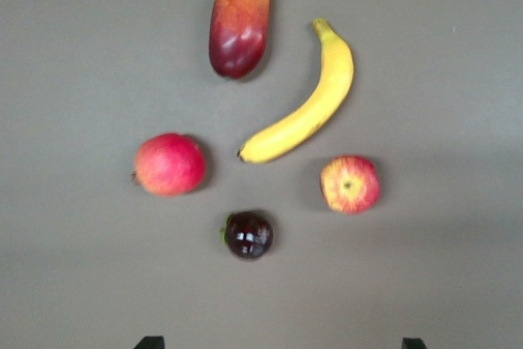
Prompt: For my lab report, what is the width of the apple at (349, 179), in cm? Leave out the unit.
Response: 7

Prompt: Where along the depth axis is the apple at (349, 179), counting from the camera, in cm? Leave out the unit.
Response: 45

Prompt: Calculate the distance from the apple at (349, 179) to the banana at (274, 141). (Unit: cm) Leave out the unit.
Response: 10

